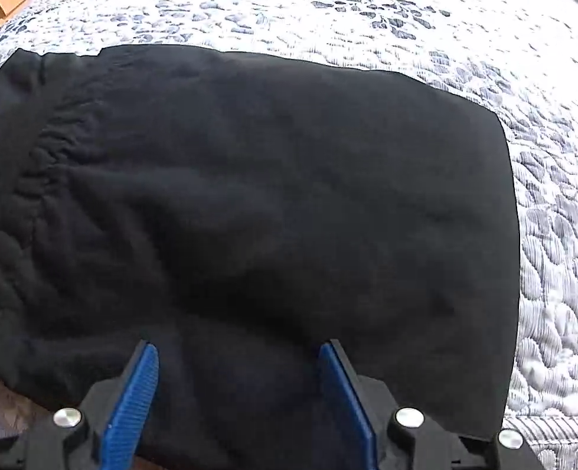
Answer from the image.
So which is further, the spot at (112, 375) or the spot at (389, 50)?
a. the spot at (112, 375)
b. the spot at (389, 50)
b. the spot at (389, 50)
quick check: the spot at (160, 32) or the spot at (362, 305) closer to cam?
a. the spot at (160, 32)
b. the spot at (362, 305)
b. the spot at (362, 305)
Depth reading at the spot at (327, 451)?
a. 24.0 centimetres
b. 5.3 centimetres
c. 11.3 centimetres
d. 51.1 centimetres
c. 11.3 centimetres
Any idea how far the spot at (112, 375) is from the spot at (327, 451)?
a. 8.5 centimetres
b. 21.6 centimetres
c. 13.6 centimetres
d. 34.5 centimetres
a. 8.5 centimetres
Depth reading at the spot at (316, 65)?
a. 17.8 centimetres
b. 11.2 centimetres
a. 17.8 centimetres
